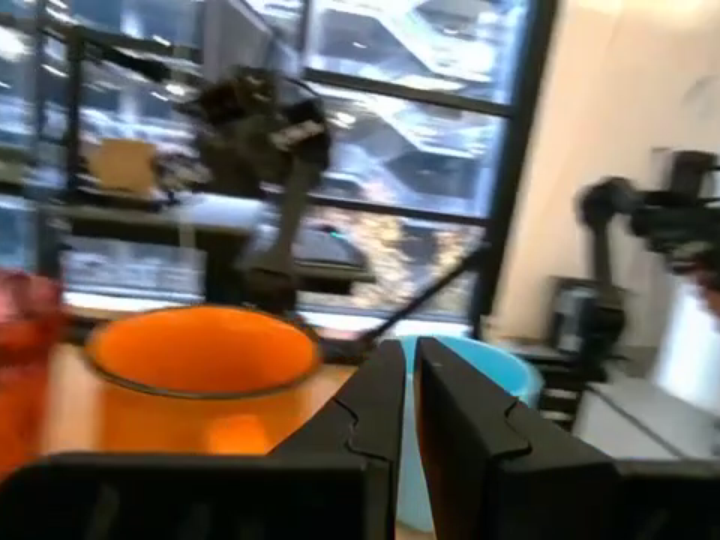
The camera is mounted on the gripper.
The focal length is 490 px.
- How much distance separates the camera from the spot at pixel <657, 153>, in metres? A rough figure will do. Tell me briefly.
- Along the camera's viewing axis, the spot at pixel <657, 153> is 3.20 metres out.
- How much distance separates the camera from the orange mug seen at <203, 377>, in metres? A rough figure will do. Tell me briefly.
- Along the camera's viewing axis, the orange mug seen at <203, 377> is 0.28 metres out.
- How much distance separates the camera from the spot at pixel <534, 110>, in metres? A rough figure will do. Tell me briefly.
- Along the camera's viewing axis, the spot at pixel <534, 110> is 0.72 metres out.
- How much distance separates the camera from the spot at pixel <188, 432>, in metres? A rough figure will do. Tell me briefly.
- Along the camera's viewing axis, the spot at pixel <188, 432> is 0.19 metres out.
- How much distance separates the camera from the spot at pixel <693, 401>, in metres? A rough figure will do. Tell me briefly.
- Along the camera's viewing axis, the spot at pixel <693, 401> is 2.86 metres out.
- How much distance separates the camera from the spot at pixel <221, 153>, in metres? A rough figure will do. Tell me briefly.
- Along the camera's viewing axis, the spot at pixel <221, 153> is 0.50 metres out.
